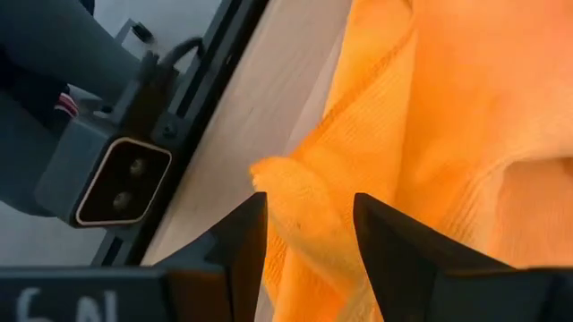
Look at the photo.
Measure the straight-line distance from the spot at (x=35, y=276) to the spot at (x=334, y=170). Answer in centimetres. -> 11.8 centimetres
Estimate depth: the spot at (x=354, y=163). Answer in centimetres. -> 13.8 centimetres
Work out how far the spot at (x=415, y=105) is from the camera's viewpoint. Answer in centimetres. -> 14.8 centimetres
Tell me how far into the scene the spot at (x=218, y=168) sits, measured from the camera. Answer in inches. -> 6.8 inches
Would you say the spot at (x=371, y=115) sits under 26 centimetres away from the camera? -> Yes
